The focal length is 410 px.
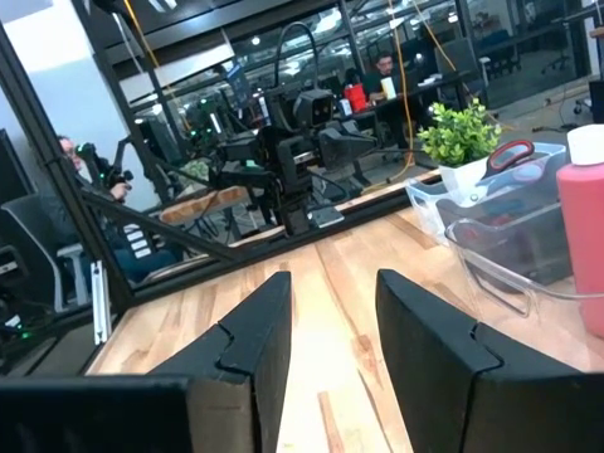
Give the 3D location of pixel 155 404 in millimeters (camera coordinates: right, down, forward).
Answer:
(-12, 14, 33)

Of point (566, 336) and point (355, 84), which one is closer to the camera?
point (566, 336)

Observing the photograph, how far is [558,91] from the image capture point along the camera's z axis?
4.54 m

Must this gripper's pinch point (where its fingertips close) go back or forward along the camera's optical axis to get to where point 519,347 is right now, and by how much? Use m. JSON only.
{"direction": "back", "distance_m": 0.043}

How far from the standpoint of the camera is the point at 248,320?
0.08 m

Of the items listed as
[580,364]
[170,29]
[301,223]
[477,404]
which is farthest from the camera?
[170,29]

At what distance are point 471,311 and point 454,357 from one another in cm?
40.3

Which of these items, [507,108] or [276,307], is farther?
[507,108]

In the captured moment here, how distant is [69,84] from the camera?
138.15 inches

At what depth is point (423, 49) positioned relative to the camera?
14.107 feet

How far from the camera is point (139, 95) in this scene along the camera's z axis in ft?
11.32

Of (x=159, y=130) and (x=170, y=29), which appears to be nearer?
(x=159, y=130)

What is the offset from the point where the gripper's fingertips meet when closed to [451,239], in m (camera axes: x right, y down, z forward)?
(0.123, -0.007, 0.259)

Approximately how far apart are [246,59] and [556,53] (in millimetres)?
3430

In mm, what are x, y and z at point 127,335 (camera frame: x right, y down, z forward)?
(-286, 179, 671)

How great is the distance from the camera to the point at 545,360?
63 millimetres

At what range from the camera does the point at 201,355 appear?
63mm

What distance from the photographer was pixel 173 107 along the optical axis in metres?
3.21

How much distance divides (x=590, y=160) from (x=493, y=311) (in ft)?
0.61

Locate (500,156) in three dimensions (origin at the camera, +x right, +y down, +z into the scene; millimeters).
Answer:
(303, -107, 623)

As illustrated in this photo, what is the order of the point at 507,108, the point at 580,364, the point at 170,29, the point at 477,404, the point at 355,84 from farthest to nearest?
the point at 507,108 → the point at 355,84 → the point at 170,29 → the point at 580,364 → the point at 477,404

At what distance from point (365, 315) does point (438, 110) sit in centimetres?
37.1

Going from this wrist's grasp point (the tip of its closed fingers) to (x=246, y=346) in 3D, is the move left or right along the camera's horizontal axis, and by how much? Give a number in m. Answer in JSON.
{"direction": "left", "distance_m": 0.020}

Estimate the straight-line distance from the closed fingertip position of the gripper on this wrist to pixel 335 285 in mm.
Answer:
479

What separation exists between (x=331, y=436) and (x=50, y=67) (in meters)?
4.09

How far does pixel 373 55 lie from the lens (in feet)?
12.89

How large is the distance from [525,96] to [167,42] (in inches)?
149.54
